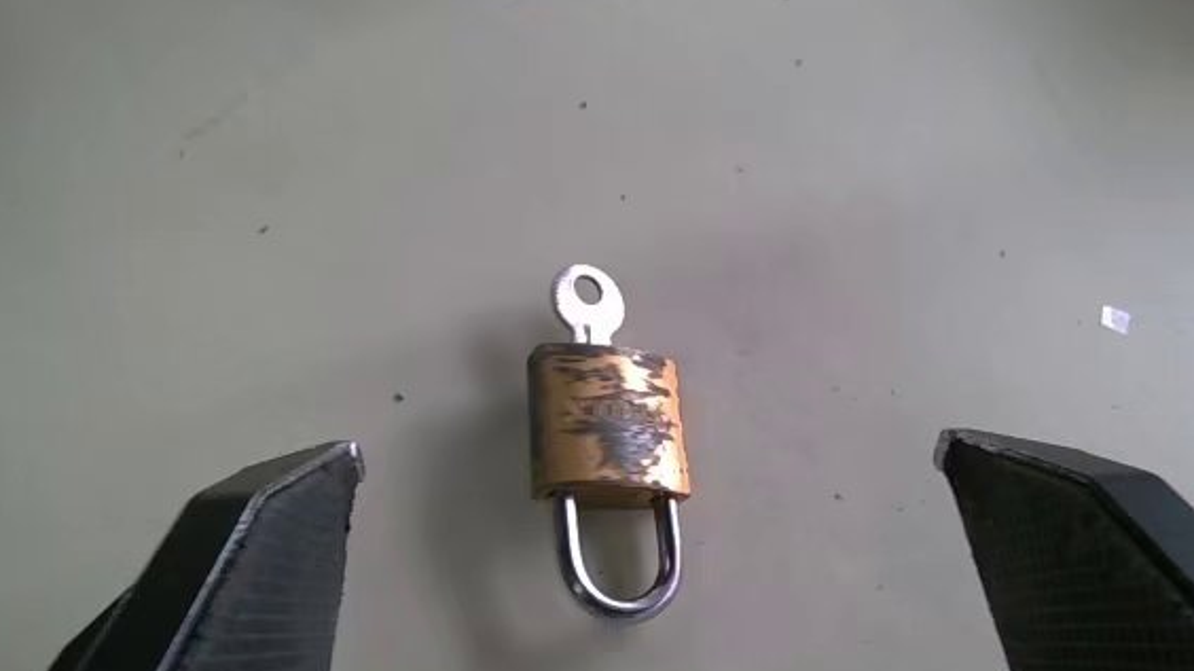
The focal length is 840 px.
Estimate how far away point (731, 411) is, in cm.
13.4
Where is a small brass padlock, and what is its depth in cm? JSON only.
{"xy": [612, 428], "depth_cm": 12.1}
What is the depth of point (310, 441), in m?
0.12
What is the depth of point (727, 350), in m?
0.14
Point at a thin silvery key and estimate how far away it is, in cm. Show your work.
Position in the image: (587, 301)
Opposite edges: (553, 305), (623, 305)
Apparent size = 623 - 553 = 70 px
Actual size: about 1.2 cm
Depth = focal length * actual size / apparent size = 840 * 1.2 / 70 = 14.4 cm
